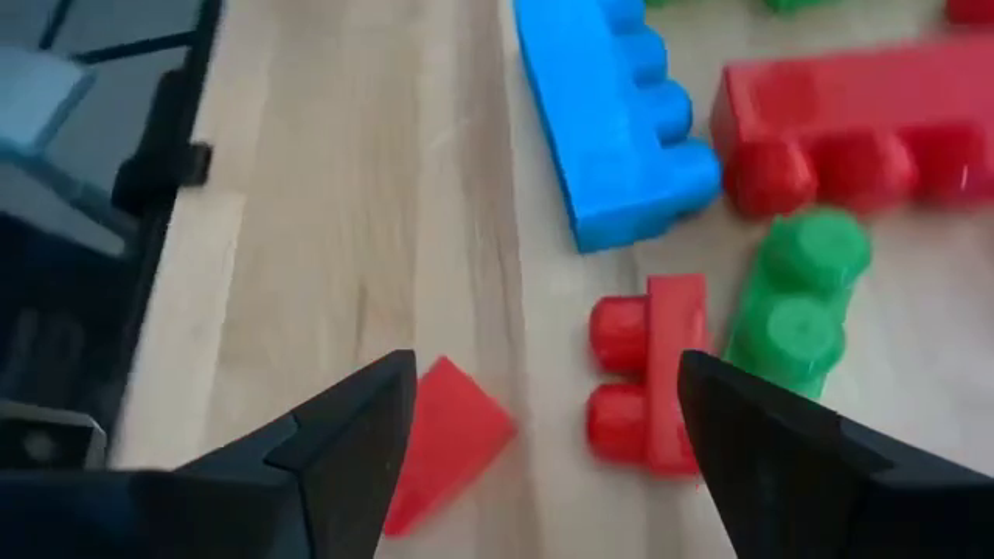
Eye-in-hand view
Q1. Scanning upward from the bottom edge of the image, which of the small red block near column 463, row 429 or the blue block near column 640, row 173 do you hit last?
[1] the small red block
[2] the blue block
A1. 2

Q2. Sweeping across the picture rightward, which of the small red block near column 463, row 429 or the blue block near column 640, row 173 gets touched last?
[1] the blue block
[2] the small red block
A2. 1

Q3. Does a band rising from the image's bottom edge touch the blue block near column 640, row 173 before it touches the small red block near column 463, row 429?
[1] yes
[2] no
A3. 2

